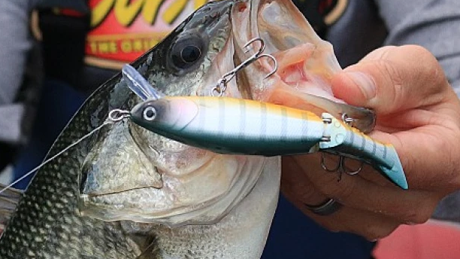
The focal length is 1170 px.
The estimated width of the fishing lure near (256, 128) is 26 millimeters.
At full length, the fishing lure near (256, 128) measures close to 138 millimeters.
